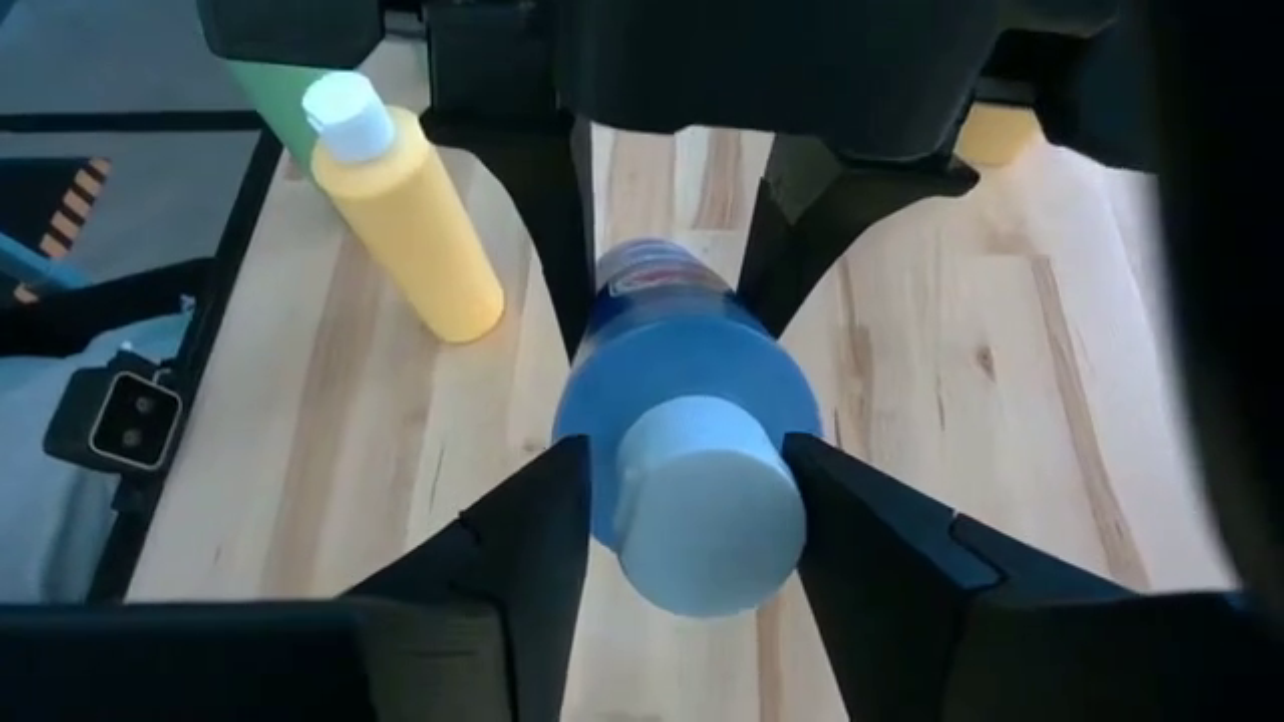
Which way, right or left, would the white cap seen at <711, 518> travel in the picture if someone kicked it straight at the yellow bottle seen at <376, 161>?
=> Left
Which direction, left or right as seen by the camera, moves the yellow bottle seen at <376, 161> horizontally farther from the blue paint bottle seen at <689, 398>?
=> Left
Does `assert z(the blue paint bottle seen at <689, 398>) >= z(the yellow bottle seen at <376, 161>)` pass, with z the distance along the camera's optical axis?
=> No
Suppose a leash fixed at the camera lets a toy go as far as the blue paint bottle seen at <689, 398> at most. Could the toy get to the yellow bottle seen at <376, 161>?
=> No
